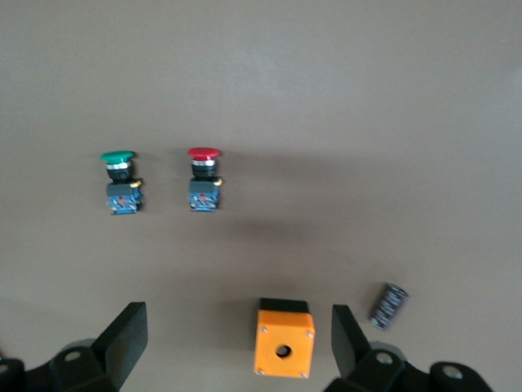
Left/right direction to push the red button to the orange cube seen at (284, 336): right.
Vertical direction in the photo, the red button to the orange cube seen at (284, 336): down.
